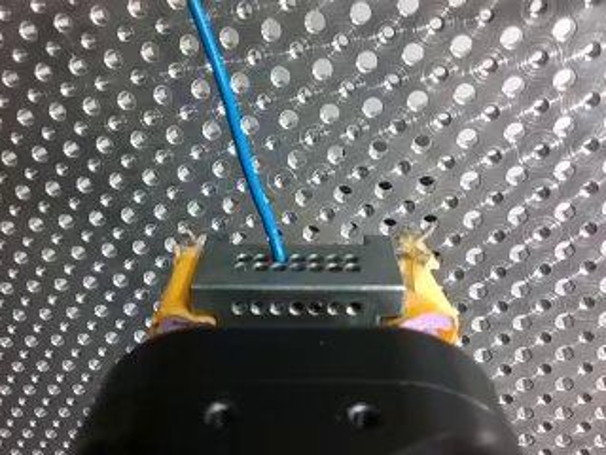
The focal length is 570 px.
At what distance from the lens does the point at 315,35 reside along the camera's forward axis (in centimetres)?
25.8

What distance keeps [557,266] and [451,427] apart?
0.230 metres

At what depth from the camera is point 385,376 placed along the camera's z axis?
7.9 centimetres

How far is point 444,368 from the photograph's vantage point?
8.1 cm

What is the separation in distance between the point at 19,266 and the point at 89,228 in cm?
6.0

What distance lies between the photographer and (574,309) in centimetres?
28.4

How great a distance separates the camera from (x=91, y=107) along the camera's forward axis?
0.296 metres

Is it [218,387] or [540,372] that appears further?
[540,372]

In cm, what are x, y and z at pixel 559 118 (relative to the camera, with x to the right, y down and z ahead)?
(11.0, -4.7, 24.8)

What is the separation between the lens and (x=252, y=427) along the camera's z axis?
0.071m

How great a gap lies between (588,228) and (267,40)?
172mm

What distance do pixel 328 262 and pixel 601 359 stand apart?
0.784ft

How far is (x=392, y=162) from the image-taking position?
271 mm

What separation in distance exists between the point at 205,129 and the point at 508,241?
0.158 meters

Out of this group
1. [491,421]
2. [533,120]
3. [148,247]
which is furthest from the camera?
[148,247]

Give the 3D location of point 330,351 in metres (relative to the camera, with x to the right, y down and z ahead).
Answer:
(0.004, 0.018, 0.083)

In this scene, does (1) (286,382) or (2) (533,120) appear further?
(2) (533,120)

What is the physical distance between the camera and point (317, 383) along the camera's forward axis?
0.254 ft

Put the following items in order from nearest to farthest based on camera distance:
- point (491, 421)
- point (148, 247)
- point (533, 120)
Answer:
point (491, 421)
point (533, 120)
point (148, 247)

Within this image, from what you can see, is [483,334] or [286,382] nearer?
[286,382]

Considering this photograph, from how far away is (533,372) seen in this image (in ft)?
1.001

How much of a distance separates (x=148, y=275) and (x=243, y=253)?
0.224 meters

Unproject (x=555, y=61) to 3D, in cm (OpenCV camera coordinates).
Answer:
(10.5, -6.9, 24.1)
